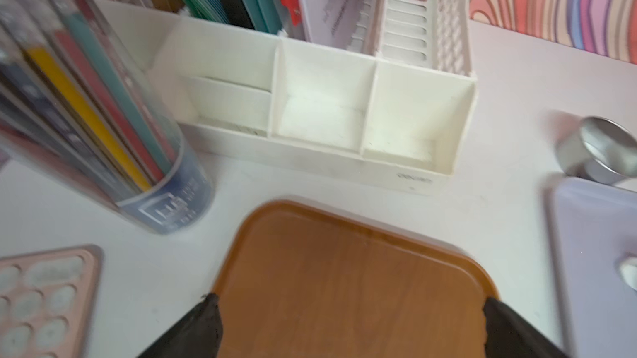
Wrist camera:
> sideways move needed to align with the small steel cup? Give it in inches.
10.5 inches to the right
> Measured only along the gripper's pointing direction, how far away from the fingertips is the small steel cup? Give it in inches.
7.9 inches
